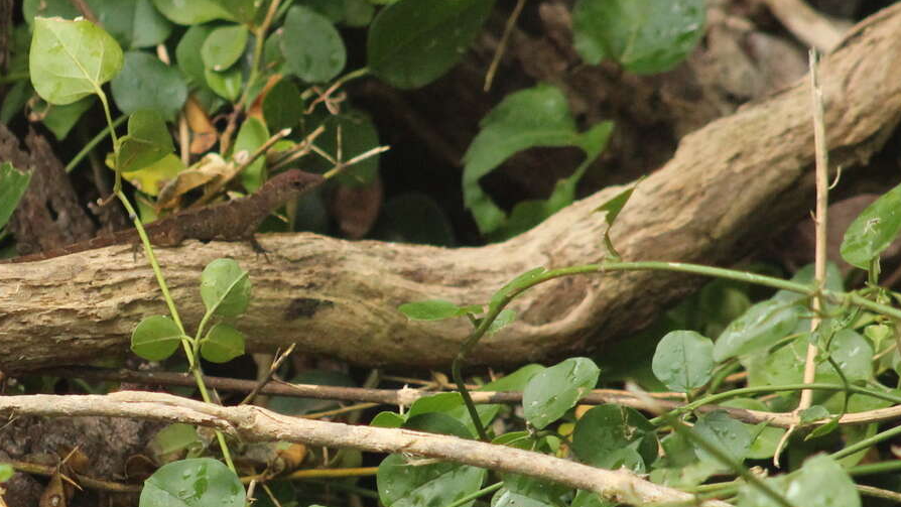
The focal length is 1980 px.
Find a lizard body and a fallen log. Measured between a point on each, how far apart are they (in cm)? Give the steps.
Lizard body: pixel (201, 221), depth ≈ 52.3 cm
Fallen log: pixel (382, 276), depth ≈ 53.4 cm
Offset in the image plane ≈ 5.1 cm
Depth offset = 53.4 − 52.3 = 1.1 cm
Straight-line distance = √(offset in the image plane² + depth offset²) = √(5.1² + 1.1²) = 5.2 cm
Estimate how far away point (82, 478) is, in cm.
51.1
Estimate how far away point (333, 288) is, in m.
0.528
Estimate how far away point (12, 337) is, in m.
0.495
